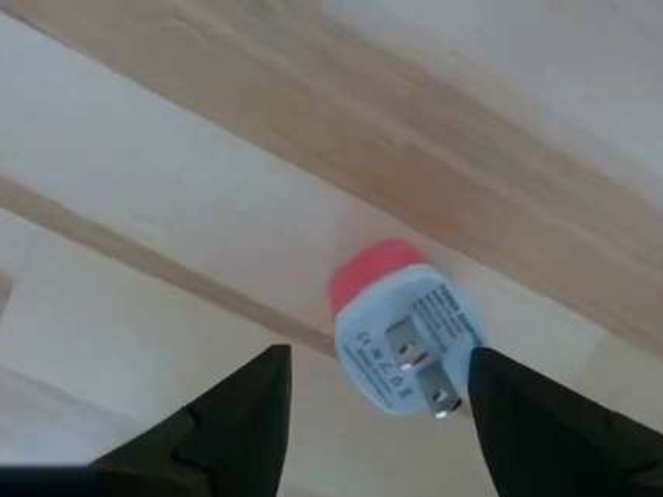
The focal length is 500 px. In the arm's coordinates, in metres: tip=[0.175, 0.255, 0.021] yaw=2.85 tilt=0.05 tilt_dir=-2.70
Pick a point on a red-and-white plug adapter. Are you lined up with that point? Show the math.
Red-and-white plug adapter: pixel (405, 341)
Where the gripper would land: (383, 363)
Gap right in the image ~ 0.005 m
Gap up in the image ~ 0.006 m
Image right, in the arm's axes = (cos(yaw), sin(yaw)) = (cos(2.85), sin(2.85)) = (-0.958, 0.287)
Image up, in the arm's axes = (-sin(yaw), cos(yaw)) = (-0.287, -0.958)
Move = gap right * image right + gap up * image up = 0.005 * (-0.958, 0.287) + 0.006 * (-0.287, -0.958) = (-0.007, -0.004) m
Target = tip + move = (0.175, 0.255) + (-0.007, -0.004) = (0.168, 0.251) m
Distance to move = sqrt((-0.007)**2 + (-0.004)**2) = 0.008 m
Lined up (within 0.02 m)? 0.008 < 0.02, so yes
